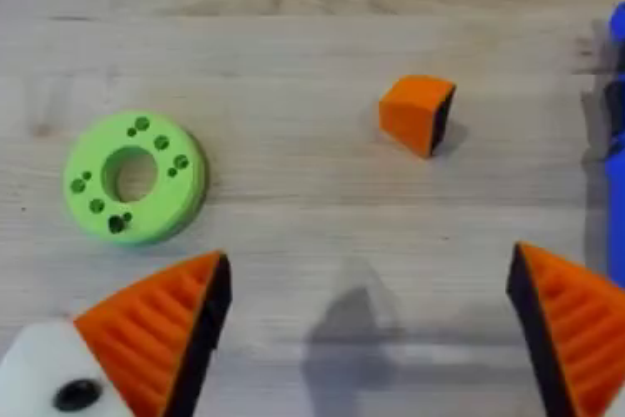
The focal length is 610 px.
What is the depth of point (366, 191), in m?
0.406
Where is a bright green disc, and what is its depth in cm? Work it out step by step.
Location: (132, 133)
Opposite edges: (63, 177), (206, 177)
Span in pixels = 206 - 63 = 143 px
Actual span ≈ 9.3 cm
Depth = focal length · actual span / span in pixels = 610 · 9.3 / 143 = 39.7 cm
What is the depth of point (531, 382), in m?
0.379
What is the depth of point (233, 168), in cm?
41.3
